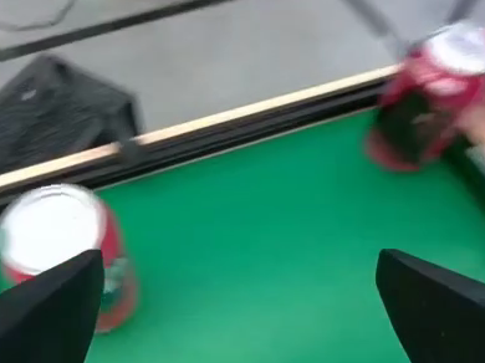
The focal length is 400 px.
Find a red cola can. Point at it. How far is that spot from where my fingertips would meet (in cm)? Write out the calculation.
Where the fingertips would meet: pixel (241, 268), depth ≈ 11.0 cm
Red cola can: pixel (453, 64), depth ≈ 28.8 cm
Forward = object depth - fingertip depth = 28.8 - 11.0 = 17.8 cm
Right of the fingertips ≈ 17.0 cm
Down from the fingertips ≈ -11.6 cm
Distance = √(forward² + right² + down²) = √(17.8² + 17.0² + (-11.6)²) = 27.2 cm
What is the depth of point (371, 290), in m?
0.335
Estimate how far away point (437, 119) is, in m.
0.312
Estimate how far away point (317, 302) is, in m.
0.329
